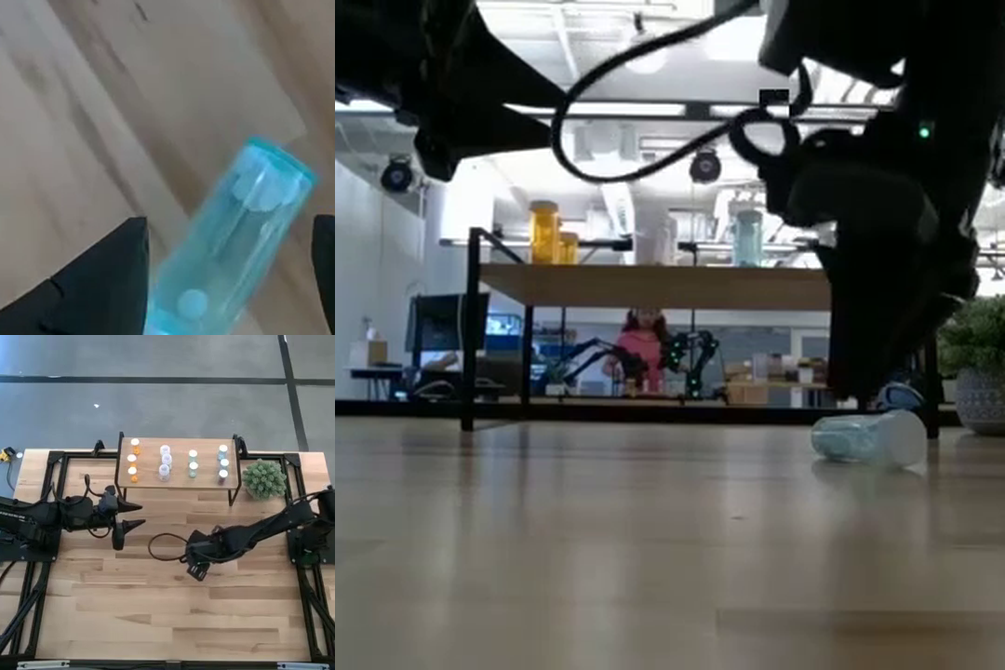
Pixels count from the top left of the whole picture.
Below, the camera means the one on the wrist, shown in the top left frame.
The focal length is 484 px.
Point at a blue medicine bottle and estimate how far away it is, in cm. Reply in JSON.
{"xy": [227, 267], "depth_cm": 12.6}
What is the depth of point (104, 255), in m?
0.083
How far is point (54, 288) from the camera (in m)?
0.071
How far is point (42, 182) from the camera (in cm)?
14.3
